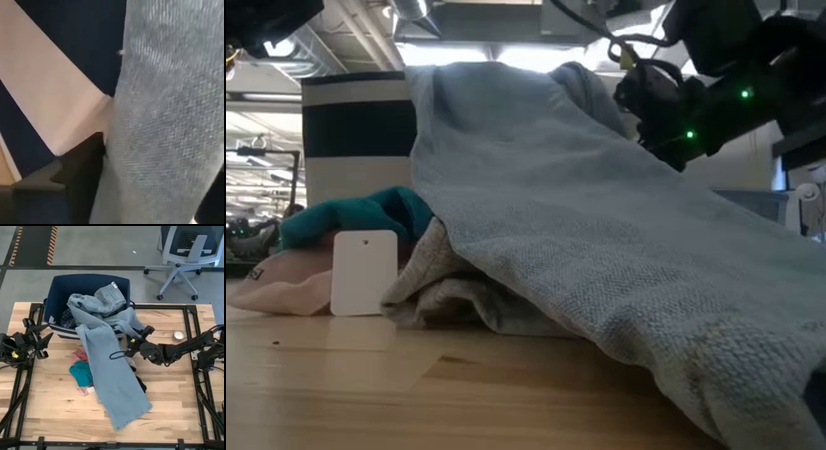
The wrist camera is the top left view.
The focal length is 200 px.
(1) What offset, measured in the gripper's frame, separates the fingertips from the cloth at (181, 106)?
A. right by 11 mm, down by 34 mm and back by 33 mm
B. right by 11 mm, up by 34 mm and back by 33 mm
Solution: B. right by 11 mm, up by 34 mm and back by 33 mm
